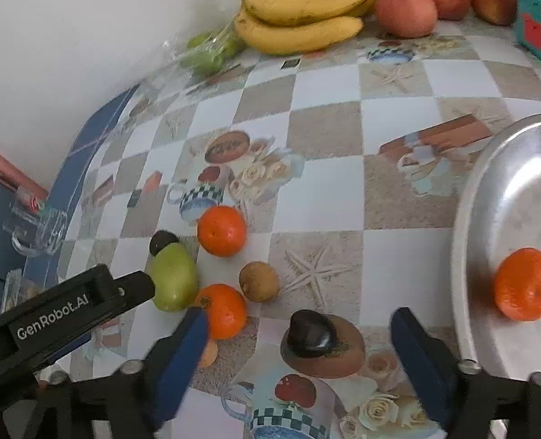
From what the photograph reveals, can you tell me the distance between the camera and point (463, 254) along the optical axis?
11.4 cm

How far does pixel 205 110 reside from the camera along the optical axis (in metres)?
0.326

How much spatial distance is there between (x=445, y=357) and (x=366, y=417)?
9.3 cm

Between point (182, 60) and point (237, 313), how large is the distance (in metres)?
0.356

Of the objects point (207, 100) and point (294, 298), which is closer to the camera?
point (294, 298)

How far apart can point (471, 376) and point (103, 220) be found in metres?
0.403

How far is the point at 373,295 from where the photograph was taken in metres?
0.157

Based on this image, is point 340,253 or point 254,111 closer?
point 340,253

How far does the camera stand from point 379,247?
0.552ft

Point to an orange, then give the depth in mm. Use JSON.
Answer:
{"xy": [525, 284], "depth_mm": 92}

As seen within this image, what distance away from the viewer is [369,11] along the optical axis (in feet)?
0.890

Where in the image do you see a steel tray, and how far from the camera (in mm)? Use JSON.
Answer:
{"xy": [527, 179], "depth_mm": 131}

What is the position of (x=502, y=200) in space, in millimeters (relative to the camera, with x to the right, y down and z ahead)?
(148, -15, 134)

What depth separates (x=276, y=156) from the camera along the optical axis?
0.240 m

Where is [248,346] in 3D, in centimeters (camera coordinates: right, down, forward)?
(-1.7, 8.6, 17.7)

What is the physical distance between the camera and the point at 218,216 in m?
0.199

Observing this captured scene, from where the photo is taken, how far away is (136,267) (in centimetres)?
26.2

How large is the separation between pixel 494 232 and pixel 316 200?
0.129 m

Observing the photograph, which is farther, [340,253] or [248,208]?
[248,208]
